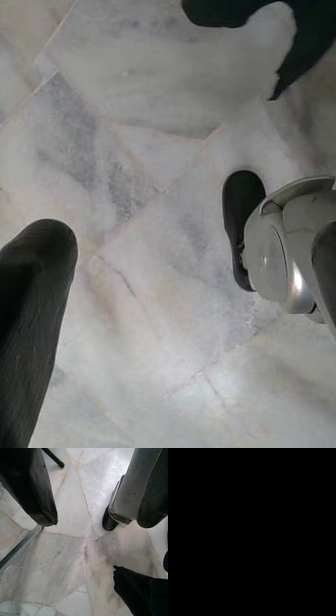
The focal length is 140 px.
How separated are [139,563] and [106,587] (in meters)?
0.173

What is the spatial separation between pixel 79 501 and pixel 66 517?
9.0 centimetres

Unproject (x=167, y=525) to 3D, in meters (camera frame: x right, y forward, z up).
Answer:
(0.355, 0.571, 0.026)

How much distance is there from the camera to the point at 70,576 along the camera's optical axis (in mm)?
608

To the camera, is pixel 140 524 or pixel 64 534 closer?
pixel 140 524

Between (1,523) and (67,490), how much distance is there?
328mm

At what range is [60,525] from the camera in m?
0.621

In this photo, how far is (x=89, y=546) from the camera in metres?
0.604

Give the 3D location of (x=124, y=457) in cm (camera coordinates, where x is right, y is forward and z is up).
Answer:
(17.6, 60.6, 32.9)

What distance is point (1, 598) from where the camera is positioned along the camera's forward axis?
0.632 metres

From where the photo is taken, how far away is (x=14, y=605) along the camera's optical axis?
625 mm

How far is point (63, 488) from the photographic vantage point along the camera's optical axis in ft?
2.046

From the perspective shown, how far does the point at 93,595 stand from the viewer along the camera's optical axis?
596mm

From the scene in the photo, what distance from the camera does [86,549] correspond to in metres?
0.605

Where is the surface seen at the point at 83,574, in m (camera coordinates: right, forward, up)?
(-0.003, 0.602, -0.186)

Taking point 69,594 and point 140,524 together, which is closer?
point 140,524

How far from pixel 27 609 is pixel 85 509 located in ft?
1.658

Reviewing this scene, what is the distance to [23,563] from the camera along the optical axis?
63.0cm

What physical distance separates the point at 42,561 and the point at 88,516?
283 millimetres

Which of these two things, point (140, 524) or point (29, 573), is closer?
point (140, 524)

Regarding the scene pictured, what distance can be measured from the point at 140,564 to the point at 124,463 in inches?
17.46
